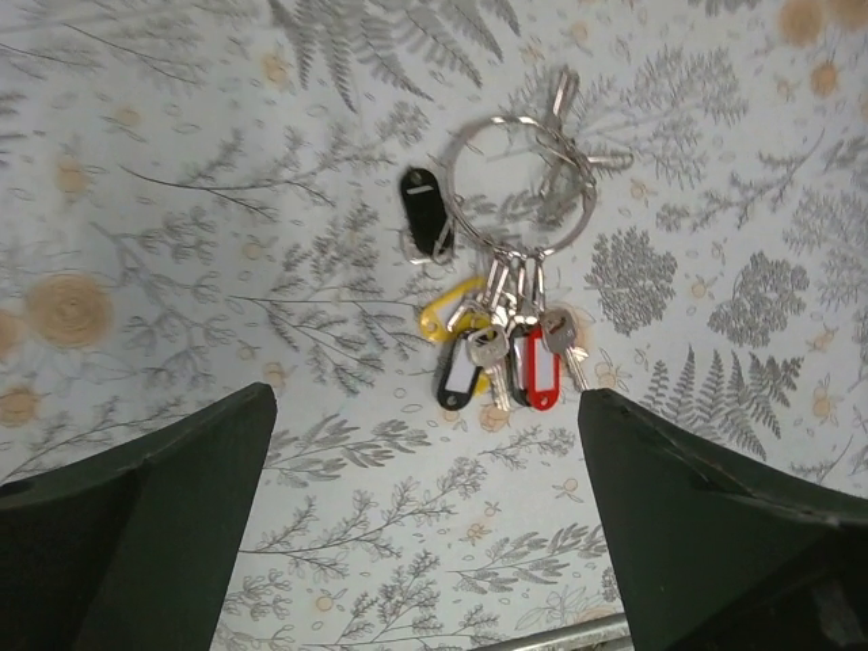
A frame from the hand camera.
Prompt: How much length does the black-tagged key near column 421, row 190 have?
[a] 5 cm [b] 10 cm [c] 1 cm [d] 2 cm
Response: a

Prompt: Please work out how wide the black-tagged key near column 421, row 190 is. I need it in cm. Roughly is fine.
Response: 2 cm

